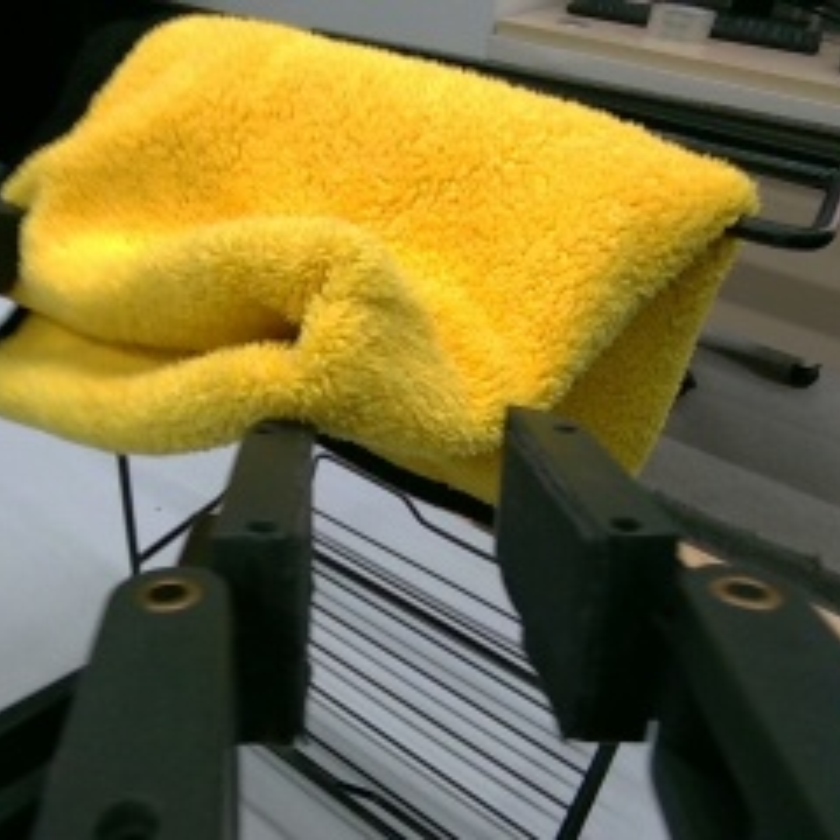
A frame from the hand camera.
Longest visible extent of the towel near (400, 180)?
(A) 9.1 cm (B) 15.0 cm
(B)
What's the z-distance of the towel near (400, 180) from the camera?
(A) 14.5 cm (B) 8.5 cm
(A)
